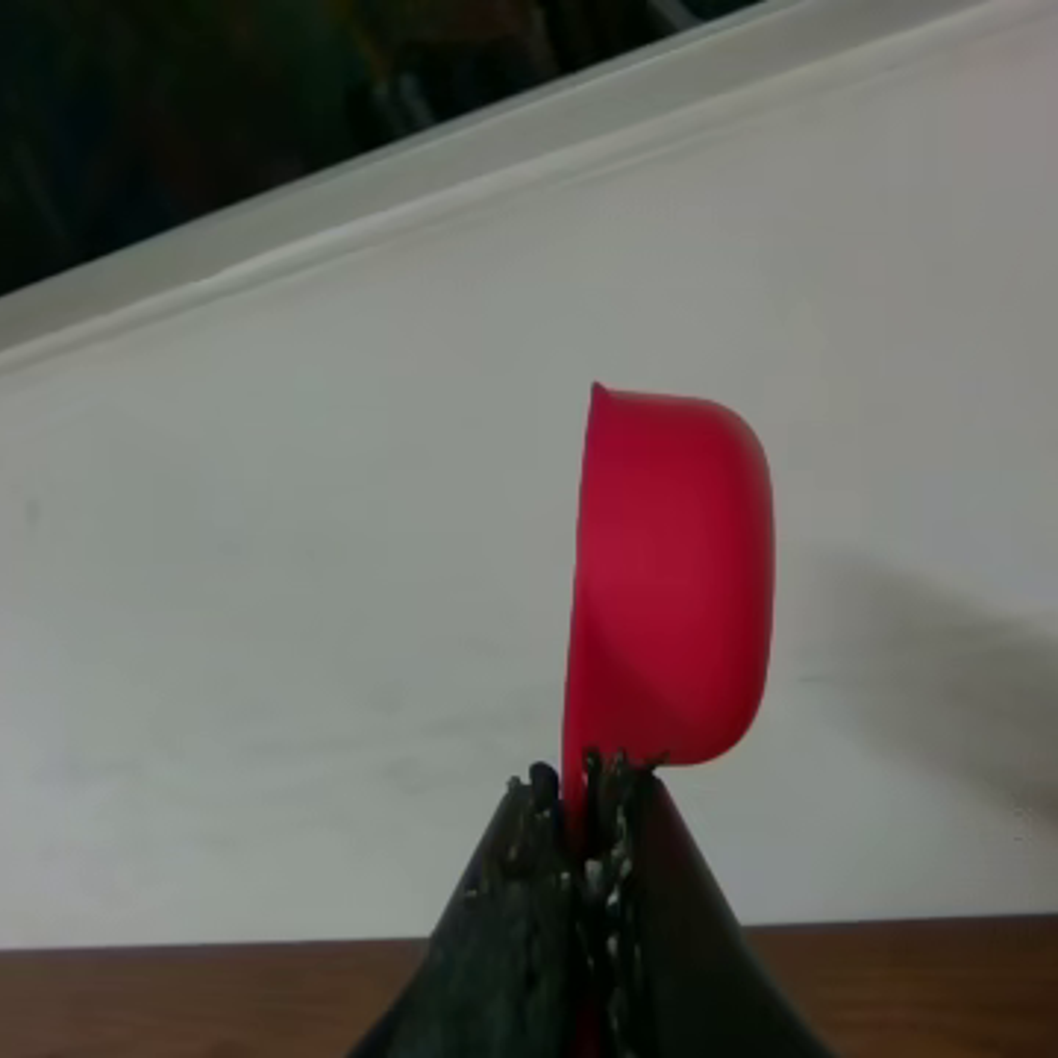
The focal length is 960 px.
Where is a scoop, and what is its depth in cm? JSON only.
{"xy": [671, 615], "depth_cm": 10.4}
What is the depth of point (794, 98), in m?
0.286
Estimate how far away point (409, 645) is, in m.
0.423
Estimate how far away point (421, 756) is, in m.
0.457
